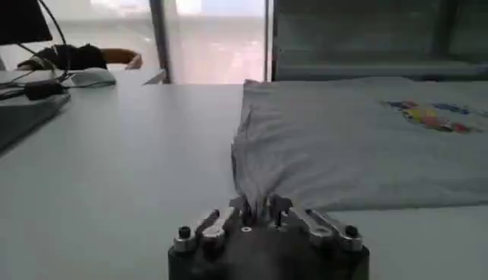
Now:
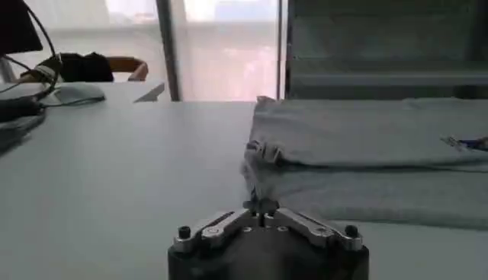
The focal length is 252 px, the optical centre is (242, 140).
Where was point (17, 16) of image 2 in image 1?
[30, 9]
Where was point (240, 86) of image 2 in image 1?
[229, 77]
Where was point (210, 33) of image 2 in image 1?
[201, 27]
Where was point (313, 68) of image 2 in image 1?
[296, 59]
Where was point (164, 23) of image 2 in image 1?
[156, 16]
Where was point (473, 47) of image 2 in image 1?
[437, 42]
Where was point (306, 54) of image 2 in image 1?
[291, 47]
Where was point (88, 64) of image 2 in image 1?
[83, 55]
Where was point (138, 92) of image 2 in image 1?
[144, 77]
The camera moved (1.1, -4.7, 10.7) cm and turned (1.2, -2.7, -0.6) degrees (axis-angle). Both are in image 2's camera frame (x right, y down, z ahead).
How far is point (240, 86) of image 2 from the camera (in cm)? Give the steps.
Same point in image 1: (229, 77)
Lens distortion: small
Corrected for the turn = (229, 77) rotated by (-1.2, 2.7, 0.6) degrees = (242, 83)
Disparity in y = 83 - 86 = -3 px, too small to triangulate
Depth by eye ≈ 168.4 cm
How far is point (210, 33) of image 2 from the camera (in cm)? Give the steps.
Same point in image 1: (201, 27)
Lens distortion: small
Corrected for the turn = (201, 27) rotated by (-1.2, 2.7, 0.6) degrees = (215, 34)
Disparity in x = 215 - 210 = 5 px, too small to triangulate
Depth by eye ≈ 156.3 cm
